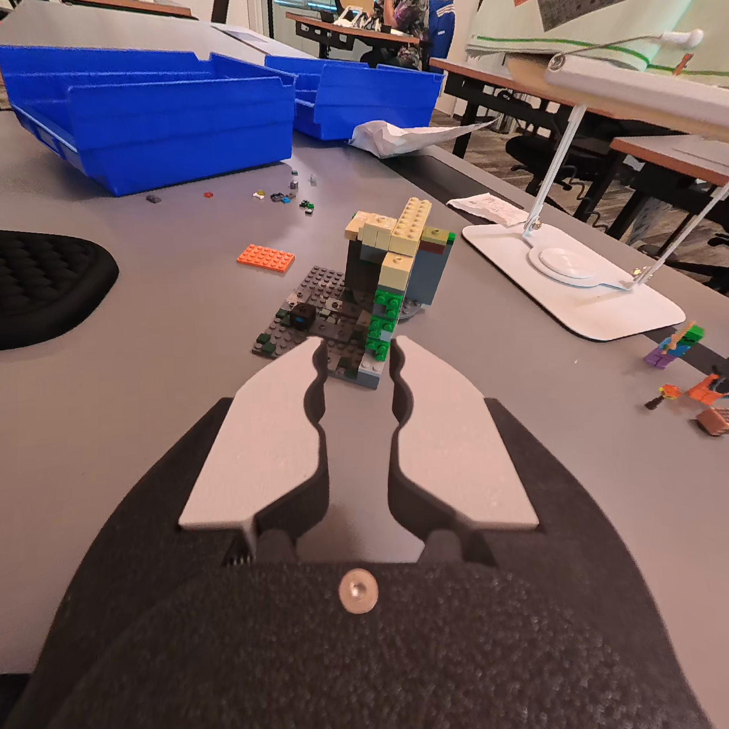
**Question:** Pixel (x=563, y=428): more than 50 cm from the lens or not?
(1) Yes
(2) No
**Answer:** (2) No

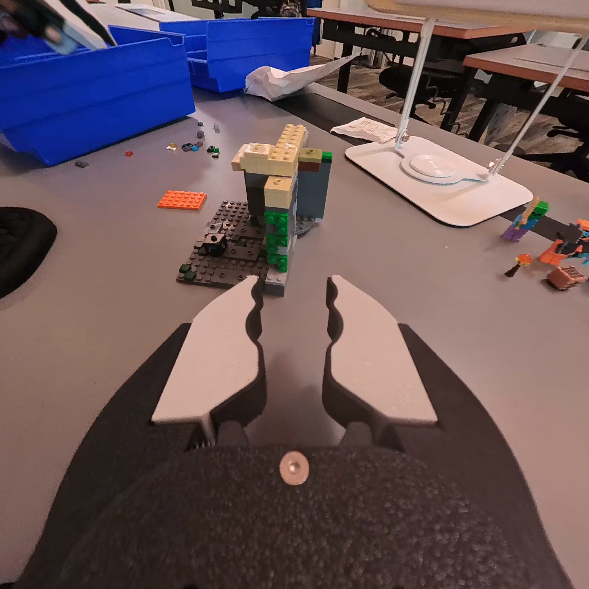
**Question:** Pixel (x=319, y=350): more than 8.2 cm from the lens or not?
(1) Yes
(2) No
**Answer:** (1) Yes

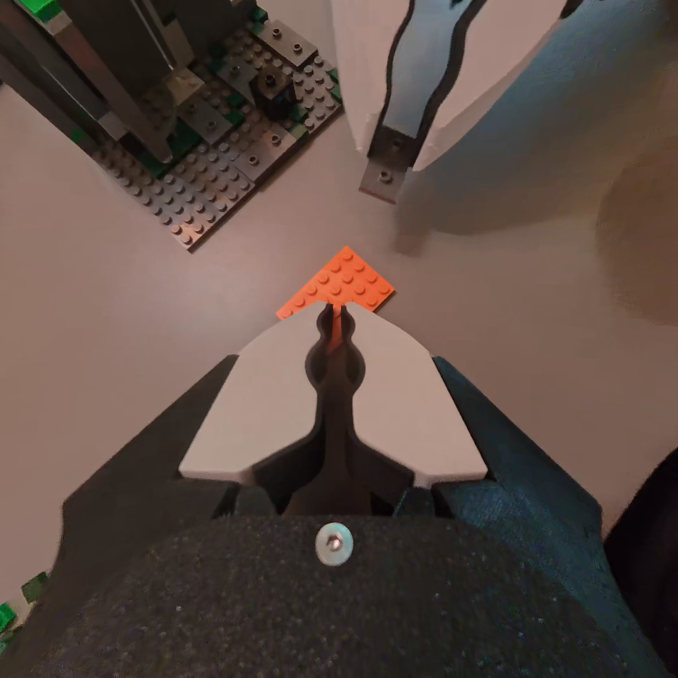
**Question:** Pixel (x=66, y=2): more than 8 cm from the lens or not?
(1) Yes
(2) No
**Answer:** (1) Yes

